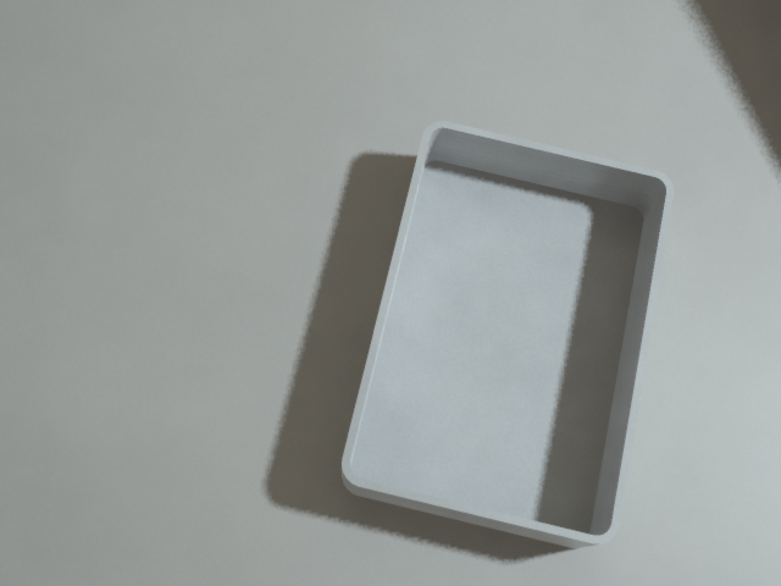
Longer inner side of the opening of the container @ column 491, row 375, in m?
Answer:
About 0.12 metres.
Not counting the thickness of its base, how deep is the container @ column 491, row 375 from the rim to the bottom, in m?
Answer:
About 0.03 metres.
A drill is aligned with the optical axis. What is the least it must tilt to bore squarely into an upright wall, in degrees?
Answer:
About 73 deg.
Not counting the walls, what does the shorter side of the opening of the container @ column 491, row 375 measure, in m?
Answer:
About 0.08 metres.
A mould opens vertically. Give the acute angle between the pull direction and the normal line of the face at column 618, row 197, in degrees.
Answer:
About 88 deg.
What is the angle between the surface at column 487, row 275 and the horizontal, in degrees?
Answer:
About 0 deg.
